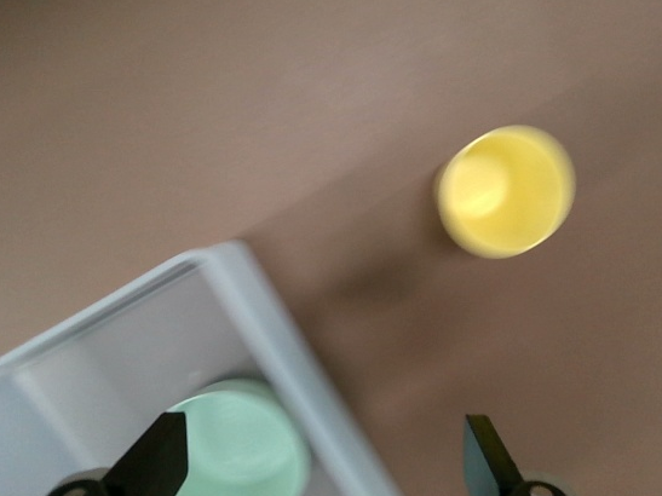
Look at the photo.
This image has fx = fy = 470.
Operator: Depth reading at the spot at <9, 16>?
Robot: 35.9 cm
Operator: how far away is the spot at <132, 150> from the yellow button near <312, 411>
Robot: not in view
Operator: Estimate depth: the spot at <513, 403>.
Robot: 39.3 cm
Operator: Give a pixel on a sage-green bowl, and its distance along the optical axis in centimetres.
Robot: <239, 459>, 41.3 cm
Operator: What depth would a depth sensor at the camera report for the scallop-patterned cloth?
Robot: not in view
